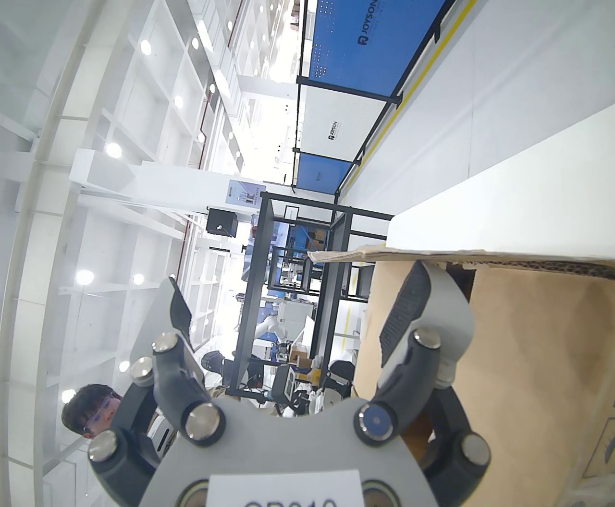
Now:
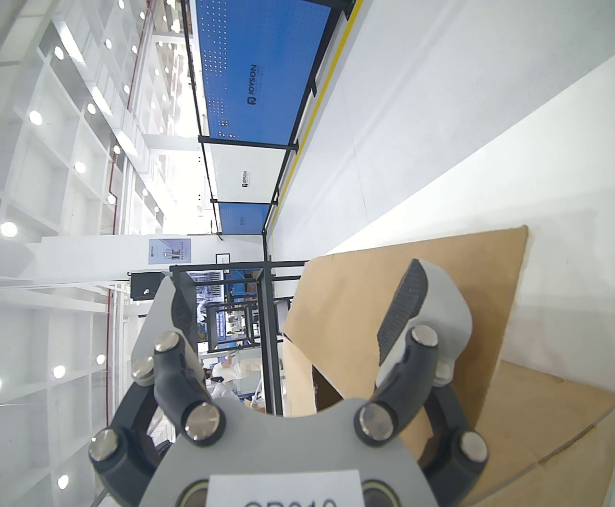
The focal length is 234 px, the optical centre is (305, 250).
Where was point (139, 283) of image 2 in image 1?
[214, 218]
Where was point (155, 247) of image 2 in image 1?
[233, 187]
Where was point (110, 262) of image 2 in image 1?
[196, 192]
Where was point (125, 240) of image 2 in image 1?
[209, 176]
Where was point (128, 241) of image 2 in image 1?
[210, 177]
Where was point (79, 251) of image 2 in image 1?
[173, 176]
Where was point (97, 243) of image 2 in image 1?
[188, 172]
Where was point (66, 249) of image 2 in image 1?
[163, 173]
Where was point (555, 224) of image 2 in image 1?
out of view
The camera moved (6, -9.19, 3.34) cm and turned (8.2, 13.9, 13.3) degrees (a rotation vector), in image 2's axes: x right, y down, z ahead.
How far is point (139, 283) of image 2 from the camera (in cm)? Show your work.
Same point in image 1: (214, 218)
Lens distortion: small
Corrected for the turn = (214, 218) rotated by (-8.2, -13.9, -13.3) degrees = (139, 281)
Shift in y = 281 - 283 = -2 px, too small to triangulate
Depth ≈ 379.7 cm
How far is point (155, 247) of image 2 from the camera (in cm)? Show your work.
Same point in image 1: (233, 187)
Lens distortion: small
Corrected for the turn = (233, 187) rotated by (-8.2, -13.9, -13.3) degrees = (157, 243)
Shift in y = 243 - 247 = -4 px, too small to triangulate
Depth ≈ 393.3 cm
